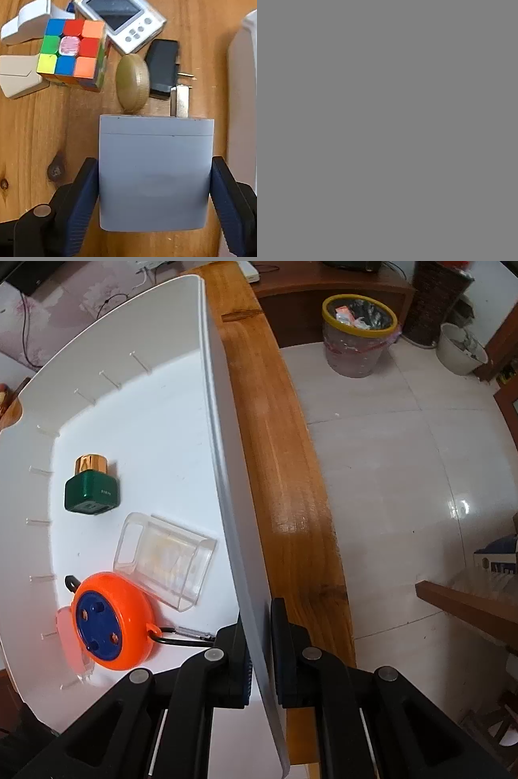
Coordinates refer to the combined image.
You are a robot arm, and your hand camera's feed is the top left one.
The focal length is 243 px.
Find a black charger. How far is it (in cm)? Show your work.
Pixel: (163, 68)
Edge pixels: (160, 99), (162, 39)
Apparent size = sqrt((162 - 160)^2 + (99 - 39)^2) = 60 px
True size ≈ 6.1 cm
Depth = focal length * true size / apparent size = 243 * 6.1 / 60 = 24.7 cm
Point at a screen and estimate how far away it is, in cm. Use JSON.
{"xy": [121, 14], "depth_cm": 23.9}
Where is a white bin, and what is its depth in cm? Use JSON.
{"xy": [246, 89], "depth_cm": 20.1}
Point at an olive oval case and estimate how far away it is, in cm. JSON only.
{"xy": [132, 83], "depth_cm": 20.8}
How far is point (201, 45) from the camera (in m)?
0.267
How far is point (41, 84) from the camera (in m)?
0.233
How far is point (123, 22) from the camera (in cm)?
23.8
